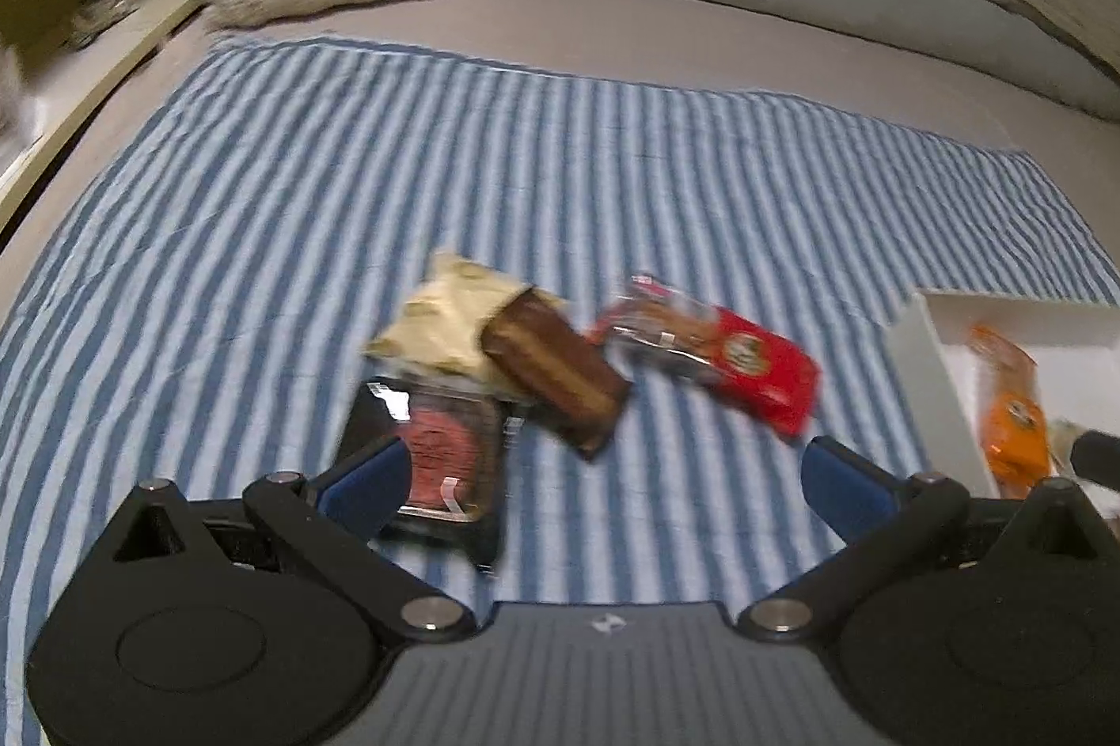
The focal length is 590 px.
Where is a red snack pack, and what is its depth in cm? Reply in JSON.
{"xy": [727, 360], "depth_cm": 32.5}
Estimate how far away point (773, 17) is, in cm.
80.3
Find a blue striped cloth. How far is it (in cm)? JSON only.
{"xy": [529, 170], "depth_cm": 43.3}
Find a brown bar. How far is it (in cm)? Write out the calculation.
Pixel: (557, 372)
Endpoints: (497, 310), (615, 424)
Span in the image = sqrt((615 - 497)**2 + (424 - 310)**2) = 164 px
True span ~ 8.3 cm
Distance = focal length * true span / span in the image = 590 * 8.3 / 164 = 29.9 cm
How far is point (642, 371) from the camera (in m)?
0.342
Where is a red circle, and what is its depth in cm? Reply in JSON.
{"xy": [446, 447], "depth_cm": 25.1}
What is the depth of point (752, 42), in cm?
71.3
